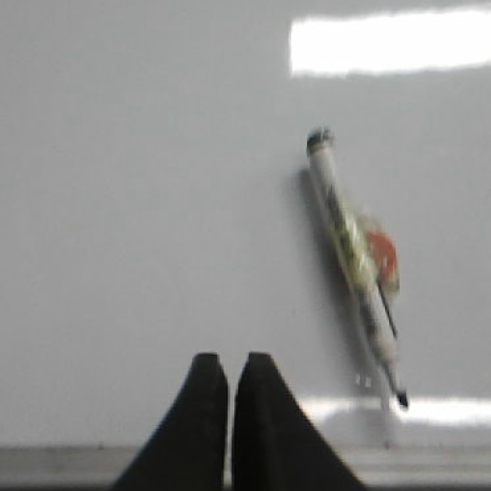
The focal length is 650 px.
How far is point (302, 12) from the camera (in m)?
0.390
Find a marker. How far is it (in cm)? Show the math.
Pixel: (356, 261)
Edge pixels: (312, 134), (407, 403)
Size in the image = sqrt((407 - 312)^2 + (403 - 134)^2) = 285 px
True size: about 14.1 cm
Distance = focal length * true size / size in the image = 650 * 14.1 / 285 = 32.2 cm
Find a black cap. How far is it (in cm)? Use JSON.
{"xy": [320, 135], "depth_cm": 34.1}
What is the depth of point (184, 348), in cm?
32.9
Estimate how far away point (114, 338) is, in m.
0.330
